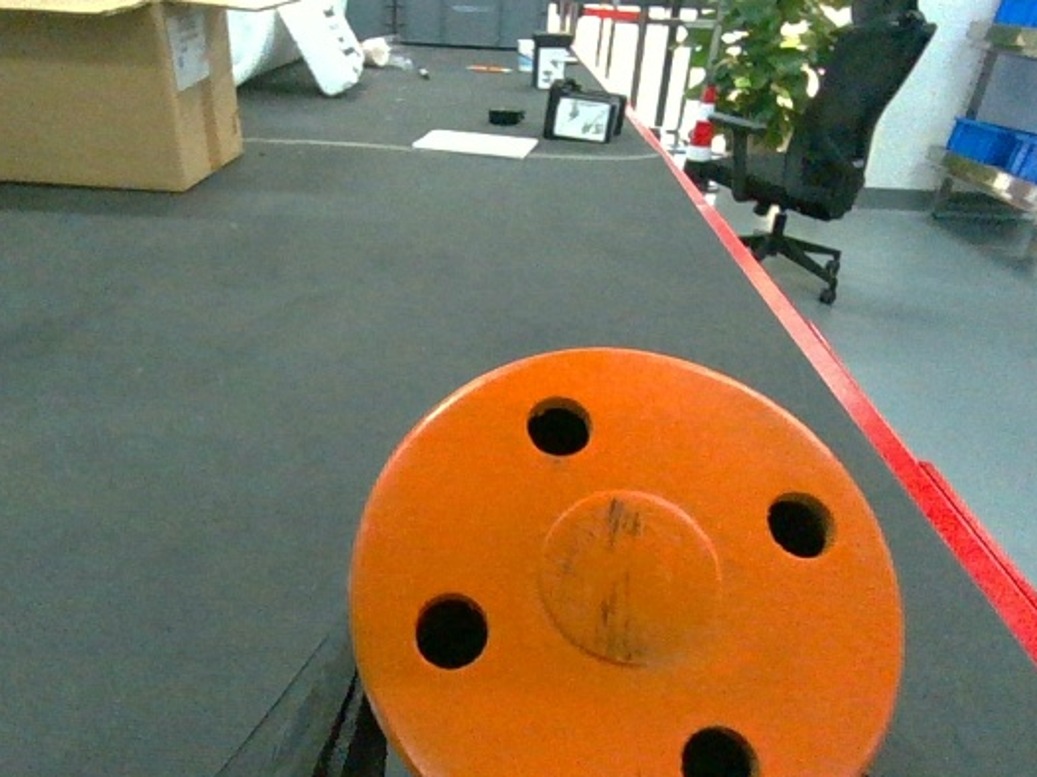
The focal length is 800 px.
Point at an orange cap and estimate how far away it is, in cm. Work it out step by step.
Pixel: (625, 634)
Endpoints: (351, 618), (901, 618)
Apparent span = 901 - 351 = 550 px
Physical span: about 4.7 cm
Distance = focal length * physical span / apparent span = 800 * 4.7 / 550 = 6.8 cm
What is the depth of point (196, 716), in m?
0.389
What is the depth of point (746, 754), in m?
0.065
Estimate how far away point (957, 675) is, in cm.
43.6
